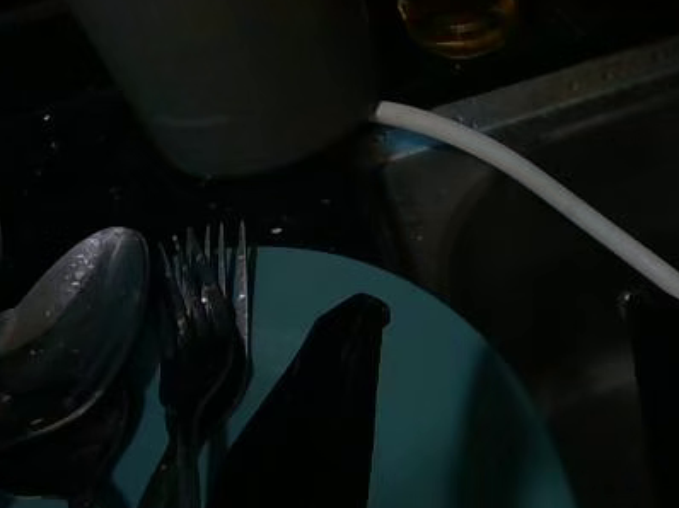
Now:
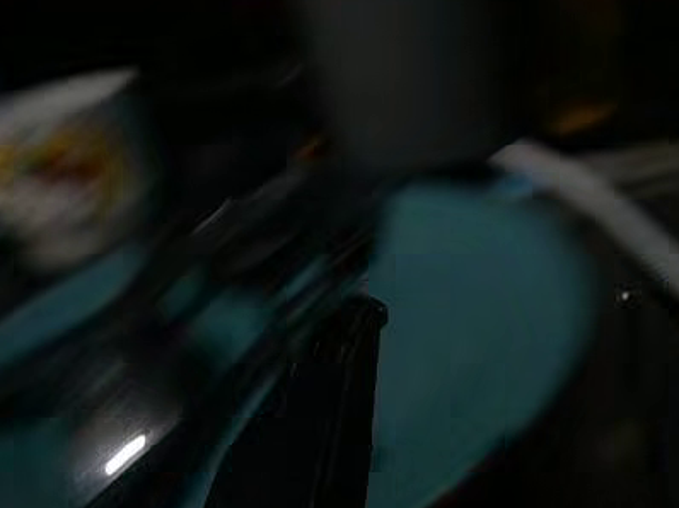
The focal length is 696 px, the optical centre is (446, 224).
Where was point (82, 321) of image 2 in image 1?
out of view
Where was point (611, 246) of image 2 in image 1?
[519, 214]
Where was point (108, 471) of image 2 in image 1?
out of view
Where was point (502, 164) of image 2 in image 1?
[372, 131]
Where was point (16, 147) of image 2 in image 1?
out of view
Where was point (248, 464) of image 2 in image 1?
on the gripper
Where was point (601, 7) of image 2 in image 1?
out of view
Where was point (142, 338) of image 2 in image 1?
out of view
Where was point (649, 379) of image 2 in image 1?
on the gripper
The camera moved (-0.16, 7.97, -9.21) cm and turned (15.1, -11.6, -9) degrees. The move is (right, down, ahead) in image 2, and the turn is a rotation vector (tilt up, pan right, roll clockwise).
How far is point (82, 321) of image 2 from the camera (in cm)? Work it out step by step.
In image 1: out of view, so can't triangulate
Estimated depth ≈ 25.6 cm
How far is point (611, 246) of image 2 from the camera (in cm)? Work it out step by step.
In image 1: (519, 214)
Lens distortion: small
With the camera's turn undone = (519, 214) rotated by (-15.1, 11.6, 9) degrees = (658, 429)
Parallax in y = 429 - 246 = 183 px
Pixels from centre = 429 - 224 = 205 px
Depth = (focal length * move down - pixels from centre * move ahead) / parallax = (696 * 7.97 - 205 * (-9.21)) / 183 = (5547.12 - (-1888.05)) / 183 = 7435.17 / 183 = 40.6 cm
